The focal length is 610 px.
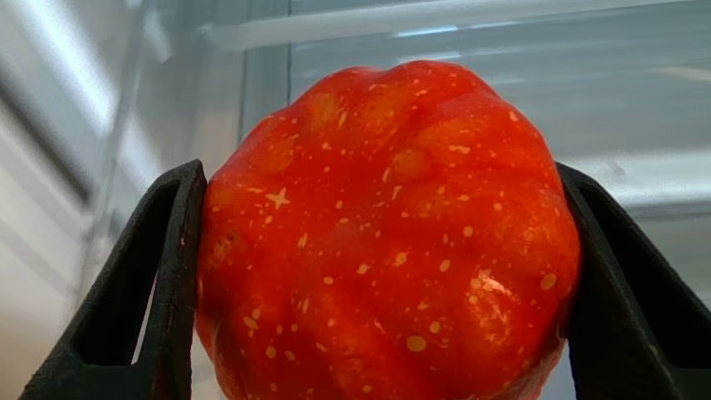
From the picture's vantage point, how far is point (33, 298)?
19.50 inches

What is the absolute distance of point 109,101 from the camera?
0.979ft

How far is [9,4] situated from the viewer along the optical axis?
234 mm

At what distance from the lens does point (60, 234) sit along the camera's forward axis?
1.371 ft

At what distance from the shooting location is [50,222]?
40.5cm

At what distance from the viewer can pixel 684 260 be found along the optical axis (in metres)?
0.380

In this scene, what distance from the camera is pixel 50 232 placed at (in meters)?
0.414

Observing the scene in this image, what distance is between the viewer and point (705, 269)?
37.7 centimetres
